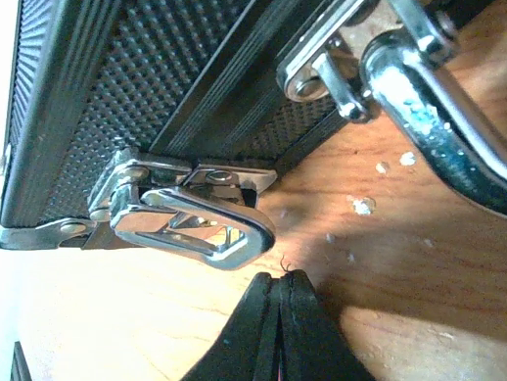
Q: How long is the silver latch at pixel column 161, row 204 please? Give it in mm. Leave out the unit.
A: 42
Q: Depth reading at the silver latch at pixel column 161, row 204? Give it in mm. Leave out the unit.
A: 81
